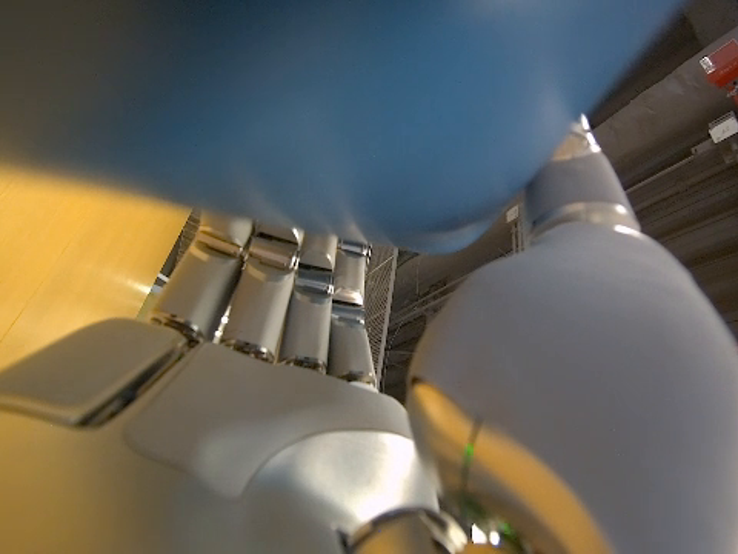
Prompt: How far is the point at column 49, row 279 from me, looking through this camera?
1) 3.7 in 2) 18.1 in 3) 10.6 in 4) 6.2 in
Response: 2) 18.1 in

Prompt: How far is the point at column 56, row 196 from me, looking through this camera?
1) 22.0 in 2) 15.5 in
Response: 2) 15.5 in

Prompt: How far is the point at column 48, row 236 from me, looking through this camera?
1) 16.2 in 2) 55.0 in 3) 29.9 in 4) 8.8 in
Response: 1) 16.2 in

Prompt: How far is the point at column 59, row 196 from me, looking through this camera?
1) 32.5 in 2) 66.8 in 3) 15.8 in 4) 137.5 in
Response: 3) 15.8 in

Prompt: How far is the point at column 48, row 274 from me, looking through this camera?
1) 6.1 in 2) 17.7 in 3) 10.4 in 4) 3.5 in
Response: 2) 17.7 in

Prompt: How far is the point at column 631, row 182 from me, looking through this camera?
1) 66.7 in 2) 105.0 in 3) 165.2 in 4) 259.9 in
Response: 2) 105.0 in

